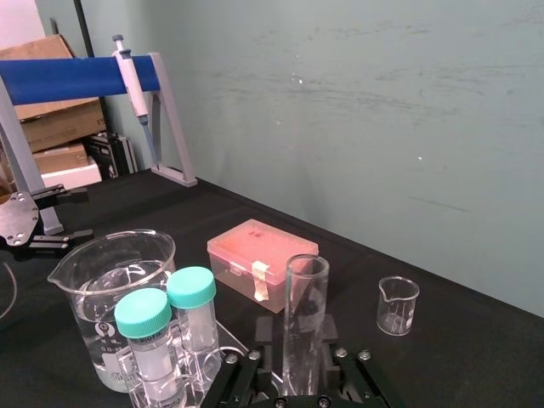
Compute the norm of the vector from the point at (x=192, y=147) to the point at (x=199, y=201). (Unit: cm) No need to be exact. Tell me briefly.

About 71cm.

Camera distance of the point at (x=437, y=112), in cm? No need to be exact. Tell me briefly.

Approximately 63cm.

Along the viewing direction, how far away is the point at (x=421, y=99), in cm? No need to be exact. Answer in a sentence.

I'd estimate 64cm.

